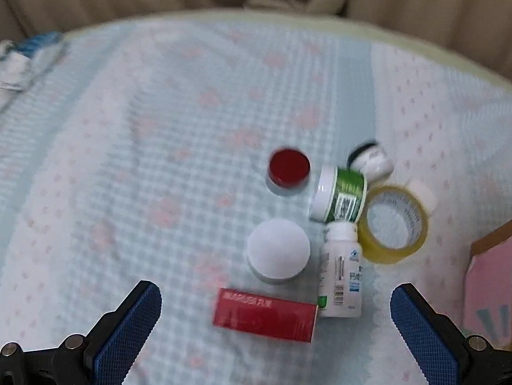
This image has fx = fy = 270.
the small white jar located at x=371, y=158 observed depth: 0.34 meters
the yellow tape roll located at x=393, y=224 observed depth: 0.33 meters
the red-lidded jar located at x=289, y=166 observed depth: 0.32 meters
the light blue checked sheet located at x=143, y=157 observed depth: 0.35 meters
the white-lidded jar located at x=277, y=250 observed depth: 0.29 meters
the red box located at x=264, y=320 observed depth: 0.25 meters
